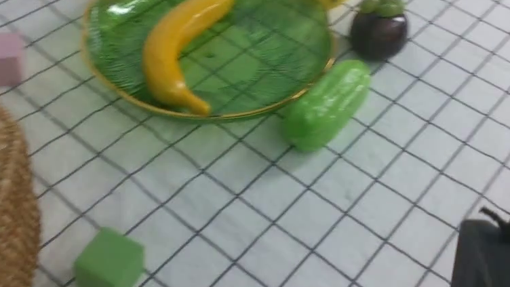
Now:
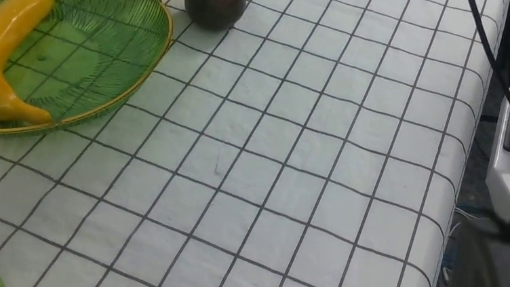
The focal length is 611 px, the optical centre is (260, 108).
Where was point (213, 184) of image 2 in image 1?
[342, 207]
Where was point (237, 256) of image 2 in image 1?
[353, 282]
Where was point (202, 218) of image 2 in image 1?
[326, 237]
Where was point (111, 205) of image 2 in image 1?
[245, 204]
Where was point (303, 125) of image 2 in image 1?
[440, 171]
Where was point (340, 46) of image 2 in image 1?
[492, 101]
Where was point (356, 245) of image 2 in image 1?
out of view
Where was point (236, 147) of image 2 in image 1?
[370, 177]
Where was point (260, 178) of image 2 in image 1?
[389, 212]
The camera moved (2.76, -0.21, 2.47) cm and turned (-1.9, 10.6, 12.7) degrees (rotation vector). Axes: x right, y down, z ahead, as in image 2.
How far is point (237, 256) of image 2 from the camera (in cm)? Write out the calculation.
Match in image 1: (353, 282)
Lens distortion: small
Without the rotation = (353, 282) rotated by (1.9, -10.6, -12.7) degrees = (273, 246)
Parallax in x = 273 − 237 = 36 px
Pixels from centre = 273 − 260 = 13 px
Depth = (focal length × move right − pixels from centre × move ahead) / parallax = (611 × 2.76 − 13 × 2.47) / 36 = (1686.36 − 32.11) / 36 = 1654.25 / 36 = 46.0 cm
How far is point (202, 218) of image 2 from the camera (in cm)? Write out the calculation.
Match in image 1: (326, 237)
Lens distortion: small
Without the rotation = (326, 237) rotated by (1.9, -10.6, -12.7) degrees = (238, 210)
Parallax in x = 238 − 202 = 36 px
Pixels from centre = 238 − 260 = -22 px
Depth = (focal length × move right − pixels from centre × move ahead) / parallax = (611 × 2.76 − (-22) × 2.47) / 36 = (1686.36 − (-54.34)) / 36 = 1740.7 / 36 = 48.4 cm
